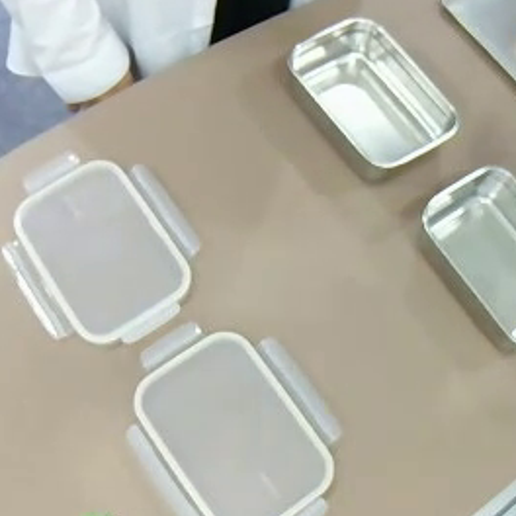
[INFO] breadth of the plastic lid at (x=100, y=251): 135 mm
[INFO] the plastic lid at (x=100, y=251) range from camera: 696 mm
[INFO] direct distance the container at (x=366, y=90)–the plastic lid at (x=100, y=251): 361 mm
